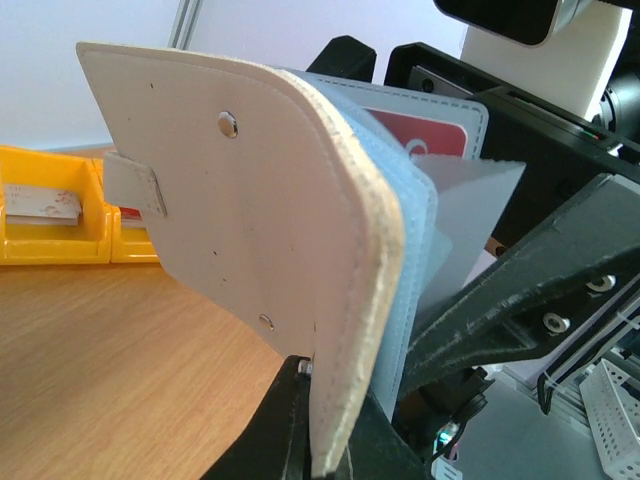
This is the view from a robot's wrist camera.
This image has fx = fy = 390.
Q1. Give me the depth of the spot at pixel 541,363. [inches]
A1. ~30.3 in

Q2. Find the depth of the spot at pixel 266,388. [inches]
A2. ~19.5 in

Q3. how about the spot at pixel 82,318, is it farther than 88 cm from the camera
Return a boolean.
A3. False

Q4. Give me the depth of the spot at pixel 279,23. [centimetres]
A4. ~76.0 cm

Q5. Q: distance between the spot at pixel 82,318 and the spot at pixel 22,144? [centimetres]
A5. ~41.6 cm

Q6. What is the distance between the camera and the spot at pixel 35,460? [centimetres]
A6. ~32.7 cm

